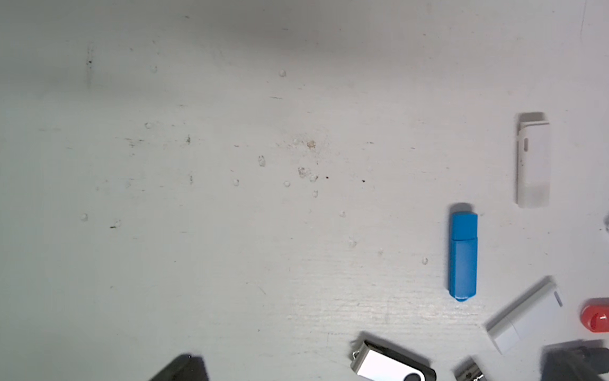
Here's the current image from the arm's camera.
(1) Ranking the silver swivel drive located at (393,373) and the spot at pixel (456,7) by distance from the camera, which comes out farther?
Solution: My answer is the silver swivel drive located at (393,373).
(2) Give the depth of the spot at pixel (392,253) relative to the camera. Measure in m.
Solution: Looks like 0.214 meters.
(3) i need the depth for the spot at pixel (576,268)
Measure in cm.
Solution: 22.0 centimeters.
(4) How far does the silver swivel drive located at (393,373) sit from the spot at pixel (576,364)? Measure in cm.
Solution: I get 16.0 centimeters.
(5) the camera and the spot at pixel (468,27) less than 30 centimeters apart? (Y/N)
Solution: Y
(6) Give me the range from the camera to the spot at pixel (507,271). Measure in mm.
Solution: Around 219 millimeters.
